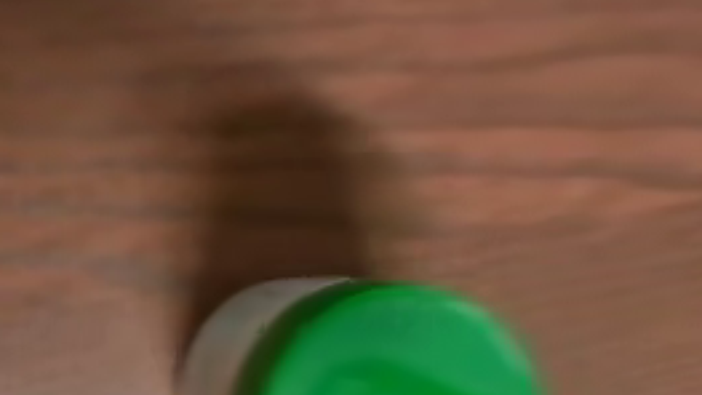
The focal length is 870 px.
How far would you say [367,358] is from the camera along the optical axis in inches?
7.09

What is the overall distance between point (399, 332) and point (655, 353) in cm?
15.4

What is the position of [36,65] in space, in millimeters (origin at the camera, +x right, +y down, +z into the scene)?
(-89, -38, 240)

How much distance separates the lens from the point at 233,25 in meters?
0.263

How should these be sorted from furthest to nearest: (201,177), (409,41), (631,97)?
1. (631,97)
2. (409,41)
3. (201,177)

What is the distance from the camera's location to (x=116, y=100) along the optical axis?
0.813ft

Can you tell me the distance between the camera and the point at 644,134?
1.020 feet

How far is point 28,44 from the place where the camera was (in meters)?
0.240

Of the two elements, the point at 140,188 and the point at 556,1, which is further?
the point at 556,1

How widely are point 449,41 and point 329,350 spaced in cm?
14.0

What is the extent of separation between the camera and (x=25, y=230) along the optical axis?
23.5cm

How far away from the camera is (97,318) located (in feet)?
0.787

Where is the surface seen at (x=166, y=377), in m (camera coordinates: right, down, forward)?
(-0.054, 0.052, 0.246)

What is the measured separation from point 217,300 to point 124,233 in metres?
0.034

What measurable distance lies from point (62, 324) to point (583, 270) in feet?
0.550

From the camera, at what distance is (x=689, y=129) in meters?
0.318

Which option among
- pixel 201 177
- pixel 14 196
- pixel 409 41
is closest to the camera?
pixel 14 196

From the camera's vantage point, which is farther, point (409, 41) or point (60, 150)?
point (409, 41)

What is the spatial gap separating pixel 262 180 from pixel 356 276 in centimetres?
4.1

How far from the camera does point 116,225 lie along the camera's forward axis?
0.244m

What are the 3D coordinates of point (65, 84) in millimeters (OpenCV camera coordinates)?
(-82, -33, 243)

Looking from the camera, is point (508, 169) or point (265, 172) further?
point (508, 169)

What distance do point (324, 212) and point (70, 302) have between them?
81 millimetres
